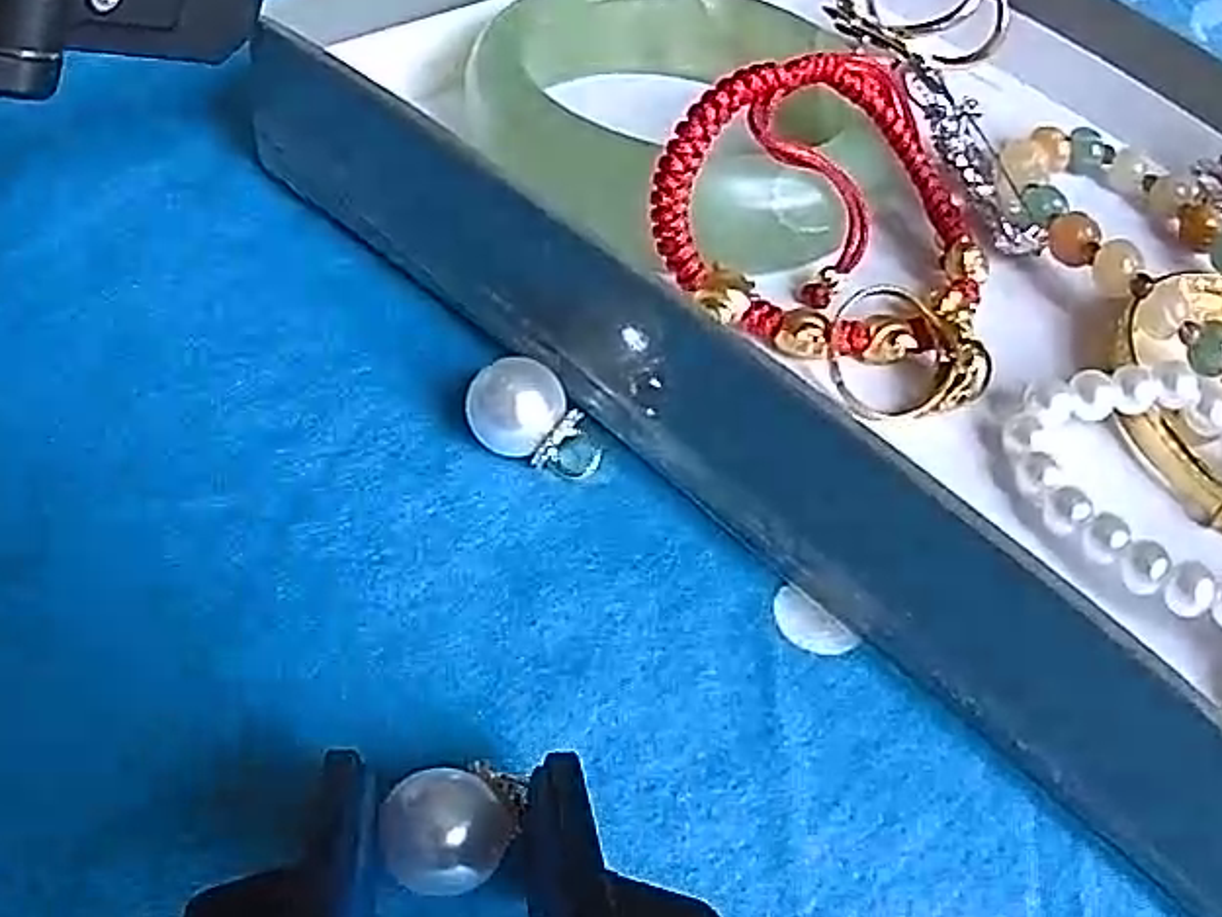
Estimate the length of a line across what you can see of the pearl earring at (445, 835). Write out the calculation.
Actual span ≈ 1.4 cm
Edges: (439, 896), (453, 768)
Span in pixels = √((453 - 439)² + (896 - 768)²) = 129 px
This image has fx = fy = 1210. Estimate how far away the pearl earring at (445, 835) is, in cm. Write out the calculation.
Depth = focal length × actual span / span in pixels = 1210 × 1.4 / 129 = 13.1 cm
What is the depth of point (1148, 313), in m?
0.177
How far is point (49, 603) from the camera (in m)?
0.149
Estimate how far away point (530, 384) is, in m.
0.162
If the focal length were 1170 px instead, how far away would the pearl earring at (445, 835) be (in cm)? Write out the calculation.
Depth = focal length × actual span / span in pixels = 1170 × 1.4 / 129 = 12.7 cm
